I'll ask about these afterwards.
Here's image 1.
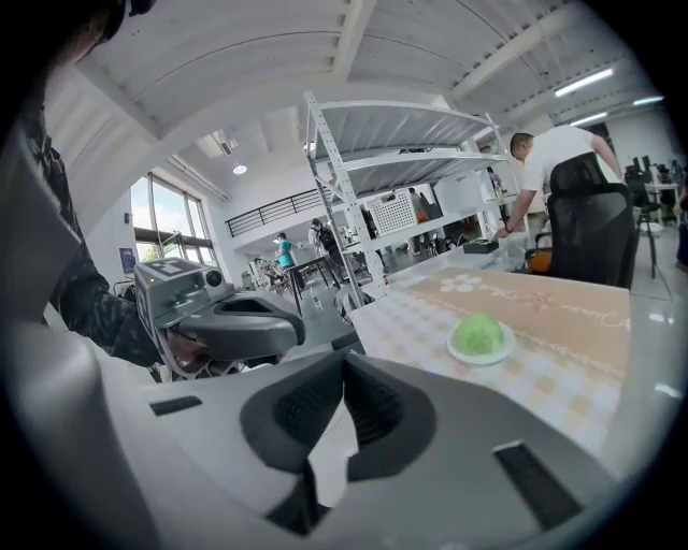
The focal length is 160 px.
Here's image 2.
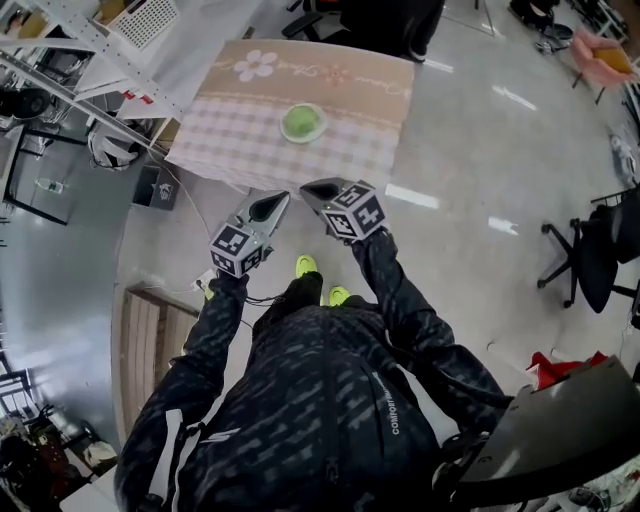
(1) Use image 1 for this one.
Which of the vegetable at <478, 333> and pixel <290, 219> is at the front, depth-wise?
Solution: vegetable at <478, 333>
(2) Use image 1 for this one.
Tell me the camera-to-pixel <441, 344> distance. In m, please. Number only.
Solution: 0.35
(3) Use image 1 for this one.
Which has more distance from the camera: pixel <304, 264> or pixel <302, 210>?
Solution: pixel <302, 210>
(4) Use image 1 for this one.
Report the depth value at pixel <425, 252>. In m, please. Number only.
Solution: 3.61
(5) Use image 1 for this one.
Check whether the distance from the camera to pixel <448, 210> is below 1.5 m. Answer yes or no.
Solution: yes
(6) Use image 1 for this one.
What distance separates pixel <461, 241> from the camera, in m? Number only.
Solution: 1.84
